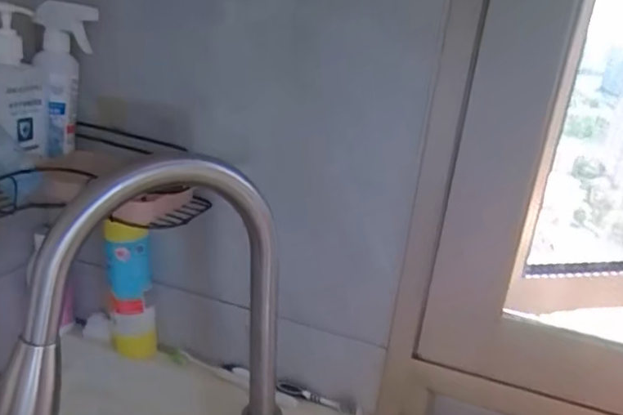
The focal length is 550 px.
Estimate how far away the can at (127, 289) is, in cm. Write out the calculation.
Endpoints: (126, 225), (135, 358)
Actual span ≈ 17.5 cm
Apparent span = √((135 - 126)² + (358 - 225)²) = 133 px
Depth = focal length × actual span / apparent span = 550 × 17.5 / 133 = 72.4 cm
